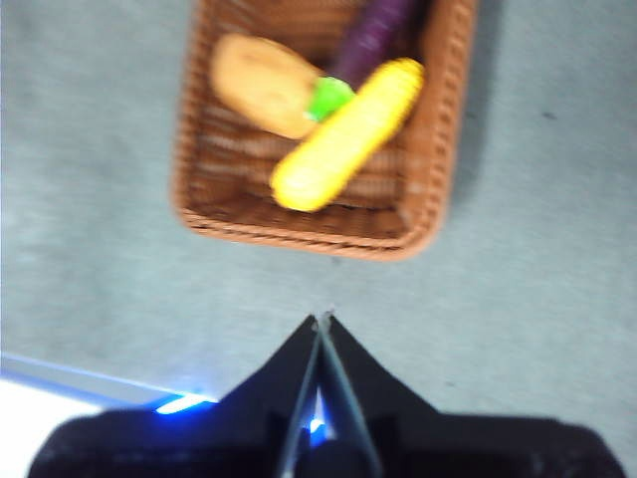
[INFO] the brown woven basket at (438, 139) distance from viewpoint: 27.3 centimeters
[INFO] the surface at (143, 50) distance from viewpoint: 39.8 centimeters
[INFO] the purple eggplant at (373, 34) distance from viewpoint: 29.0 centimeters
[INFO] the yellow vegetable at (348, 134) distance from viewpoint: 30.1 centimeters
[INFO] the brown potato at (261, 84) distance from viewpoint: 29.5 centimeters
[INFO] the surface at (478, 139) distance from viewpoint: 33.1 centimeters
